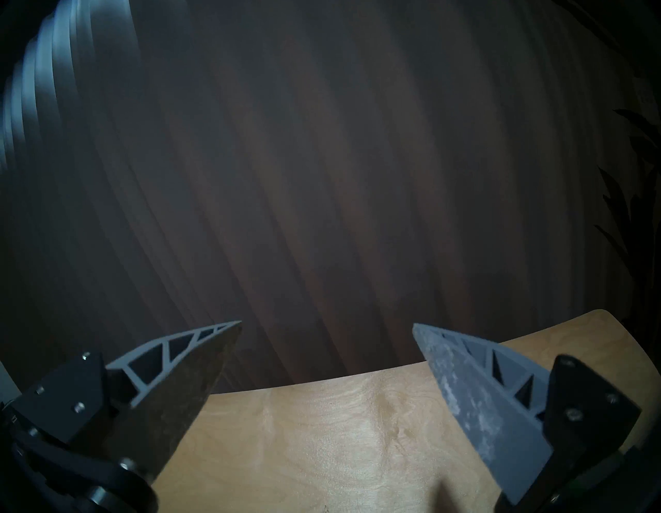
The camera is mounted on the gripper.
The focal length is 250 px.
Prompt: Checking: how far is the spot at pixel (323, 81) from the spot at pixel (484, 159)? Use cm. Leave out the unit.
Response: 50.5

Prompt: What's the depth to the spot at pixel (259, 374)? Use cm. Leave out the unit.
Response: 116.0

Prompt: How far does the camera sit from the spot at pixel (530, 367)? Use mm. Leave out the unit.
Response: 60

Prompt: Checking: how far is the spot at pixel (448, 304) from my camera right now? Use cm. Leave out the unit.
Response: 86.4

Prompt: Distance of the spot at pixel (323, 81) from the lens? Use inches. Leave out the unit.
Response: 25.9

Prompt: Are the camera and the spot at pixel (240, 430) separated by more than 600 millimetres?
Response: No

